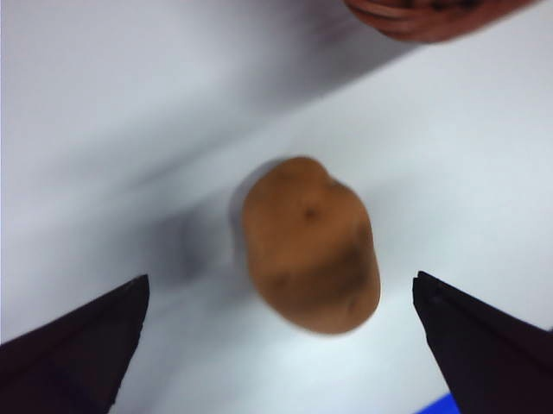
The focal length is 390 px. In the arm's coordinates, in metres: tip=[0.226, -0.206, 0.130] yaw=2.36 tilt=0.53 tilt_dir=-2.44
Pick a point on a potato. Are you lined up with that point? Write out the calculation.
Potato: at (310, 244)
Spot straight below the gripper: (274, 281)
Gap right in the picture: about 0.016 m
Gap up in the picture: about 0.018 m
Picture right, in the arm's axes = (cos(yaw), sin(yaw)) = (cos(2.36), sin(2.36)) = (-0.710, 0.704)
Picture up, in the arm's axes = (-sin(yaw), cos(yaw)) = (-0.704, -0.710)
Move = gap right * picture right + gap up * picture up = 0.016 * (-0.710, 0.704) + 0.018 * (-0.704, -0.710) = (-0.024, -0.002) m
Goal = tip + move = (0.226, -0.206) + (-0.024, -0.002) = (0.202, -0.208) m
Length of the move = sqrt((-0.024)^2 + (-0.002)^2) = 0.024 m
Lined up (within 0.02 m)? 0.024 >= 0.02, so no
